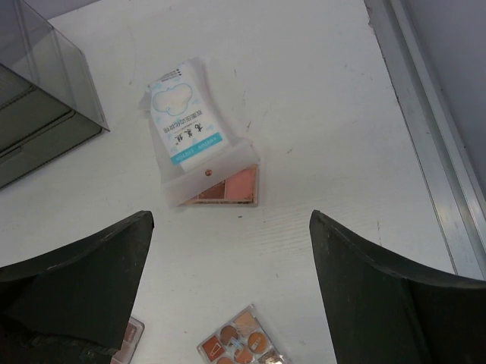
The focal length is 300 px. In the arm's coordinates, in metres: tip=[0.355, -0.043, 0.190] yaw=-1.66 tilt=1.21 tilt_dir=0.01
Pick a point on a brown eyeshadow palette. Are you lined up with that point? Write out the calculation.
Brown eyeshadow palette: pixel (240, 341)
Spot straight below the gripper: (281, 252)
Gap right in the picture: about -0.044 m
Gap up in the picture: about -0.087 m
Picture right, in the arm's axes = (cos(yaw), sin(yaw)) = (cos(-1.66), sin(-1.66)) = (-0.089, -0.996)
Picture up, in the arm's axes = (-sin(yaw), cos(yaw)) = (0.996, -0.089)
Move = gap right * picture right + gap up * picture up = -0.044 * (-0.089, -0.996) + (-0.087) * (0.996, -0.089) = (-0.083, 0.052) m
Target = tip + move = (0.355, -0.043) + (-0.083, 0.052) = (0.272, 0.009) m
Length of the move = sqrt((-0.083)^2 + 0.052^2) = 0.098 m
Lined up (within 0.02 m)? 0.098 >= 0.02, so no
